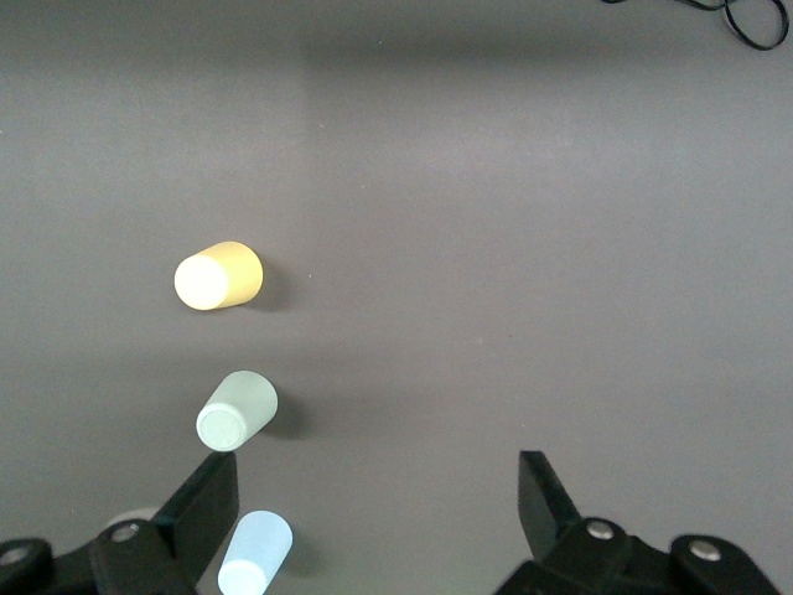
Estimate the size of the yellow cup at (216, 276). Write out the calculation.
Real size ≈ 10.2 cm
Edge pixels: (175, 287), (261, 265)
Apparent size = √((261 − 175)² + (287 − 265)²) = 89 px
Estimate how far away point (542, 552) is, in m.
0.124
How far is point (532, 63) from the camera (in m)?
0.521
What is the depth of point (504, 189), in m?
0.546
